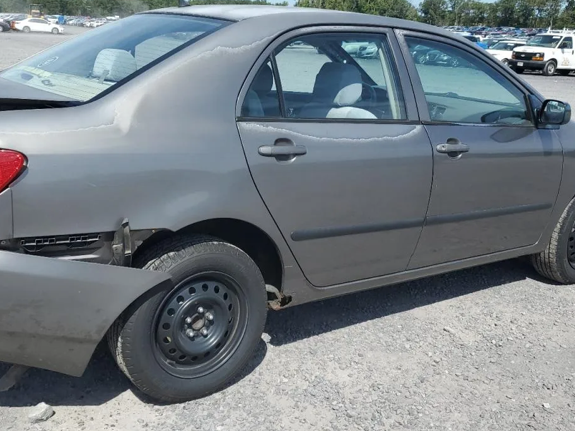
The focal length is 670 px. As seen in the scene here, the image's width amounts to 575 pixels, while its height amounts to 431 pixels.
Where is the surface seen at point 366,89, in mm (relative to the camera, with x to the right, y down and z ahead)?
(409, -653, 3498)

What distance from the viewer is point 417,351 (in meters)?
3.65

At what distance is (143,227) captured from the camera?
8.59ft

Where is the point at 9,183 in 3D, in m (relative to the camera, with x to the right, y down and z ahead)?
(-0.99, -0.11, 2.33)

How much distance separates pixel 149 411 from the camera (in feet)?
9.53

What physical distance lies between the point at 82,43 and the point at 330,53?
4.40 feet

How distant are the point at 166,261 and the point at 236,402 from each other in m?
0.78

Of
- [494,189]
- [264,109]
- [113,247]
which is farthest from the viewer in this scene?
[494,189]

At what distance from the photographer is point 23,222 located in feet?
7.75

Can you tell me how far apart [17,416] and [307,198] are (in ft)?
5.17

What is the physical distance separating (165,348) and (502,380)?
5.61 ft

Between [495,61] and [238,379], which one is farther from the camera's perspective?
[495,61]

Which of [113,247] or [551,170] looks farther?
[551,170]

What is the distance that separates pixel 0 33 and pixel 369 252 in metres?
50.3

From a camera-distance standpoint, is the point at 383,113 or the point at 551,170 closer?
the point at 383,113

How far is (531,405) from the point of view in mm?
3214

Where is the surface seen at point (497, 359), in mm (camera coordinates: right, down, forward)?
(1114, 767, 3634)

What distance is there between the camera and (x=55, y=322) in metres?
2.50

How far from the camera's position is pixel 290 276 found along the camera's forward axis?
127 inches

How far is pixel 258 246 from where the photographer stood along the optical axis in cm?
317

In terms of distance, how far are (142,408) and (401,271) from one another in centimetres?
159

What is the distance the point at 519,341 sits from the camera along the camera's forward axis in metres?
3.87

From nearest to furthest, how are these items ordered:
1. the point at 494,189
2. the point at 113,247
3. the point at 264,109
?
1. the point at 113,247
2. the point at 264,109
3. the point at 494,189
